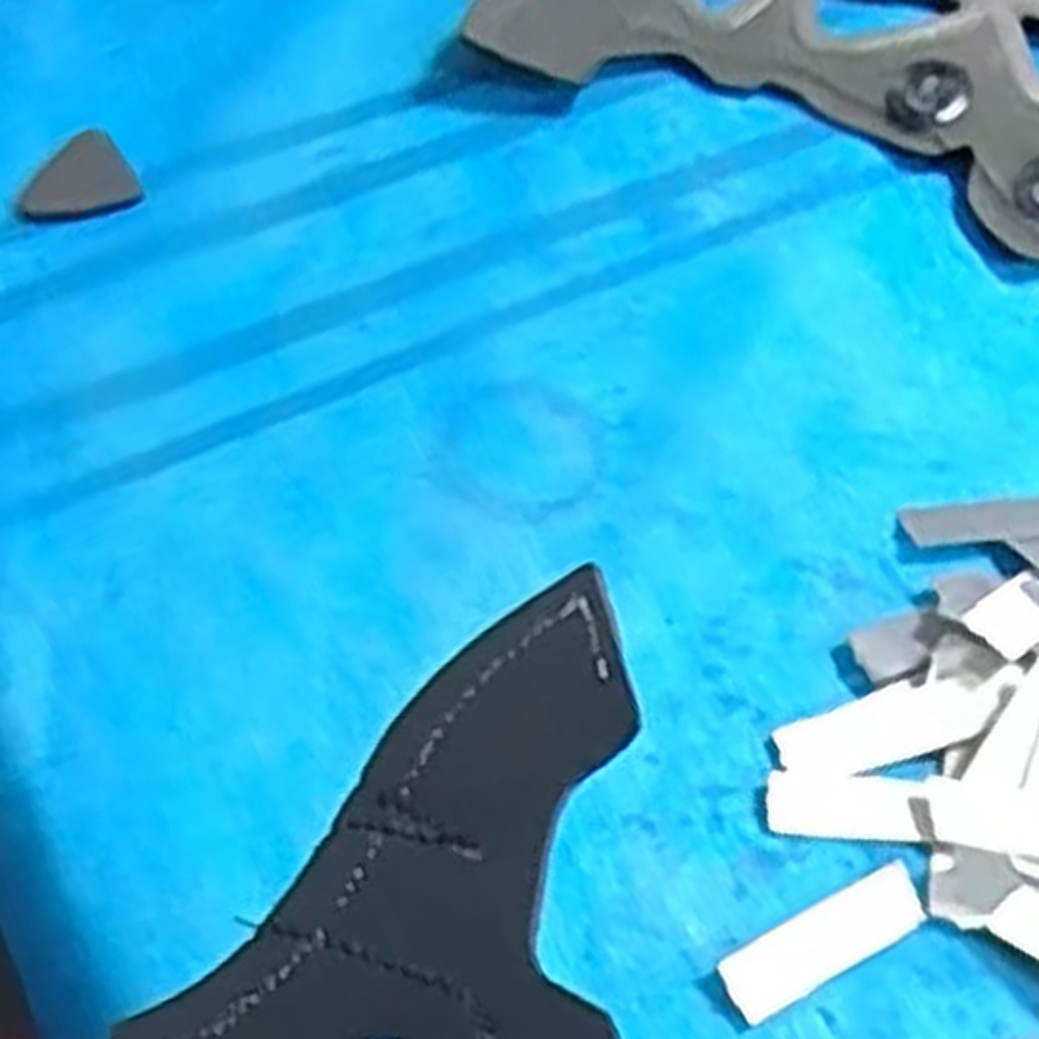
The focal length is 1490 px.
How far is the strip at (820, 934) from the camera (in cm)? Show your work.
Edge pixels: (727, 1001), (916, 887)
Actual size: about 4.4 cm
Size in pixels = sqrt((916 - 727)^2 + (1001 - 887)^2) = 221 px
Distance from the camera = focal length * actual size / size in pixels = 1490 * 4.4 / 221 = 29.7 cm
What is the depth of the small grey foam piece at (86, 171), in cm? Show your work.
Edge pixels: (18, 191), (143, 191)
Actual size: about 3.0 cm
Size in pixels = 143 - 18 = 125 px
Distance from the camera = focal length * actual size / size in pixels = 1490 * 3.0 / 125 = 35.8 cm
